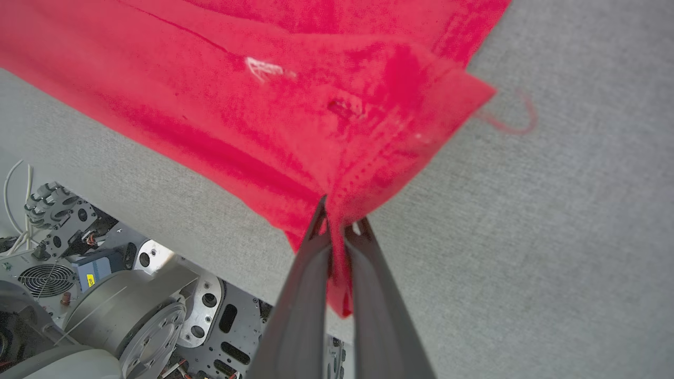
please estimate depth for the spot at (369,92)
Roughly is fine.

~128 millimeters

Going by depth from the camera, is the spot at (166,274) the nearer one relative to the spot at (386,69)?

no

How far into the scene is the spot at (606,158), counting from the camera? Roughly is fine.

~117 millimeters

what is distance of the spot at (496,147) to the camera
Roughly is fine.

~125 millimeters

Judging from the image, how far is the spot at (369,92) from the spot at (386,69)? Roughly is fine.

~13 millimeters

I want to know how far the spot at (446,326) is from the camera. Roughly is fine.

~153 millimeters

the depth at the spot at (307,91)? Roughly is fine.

~136 millimeters

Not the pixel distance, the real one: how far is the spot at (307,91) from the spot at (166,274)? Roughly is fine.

~412 millimeters

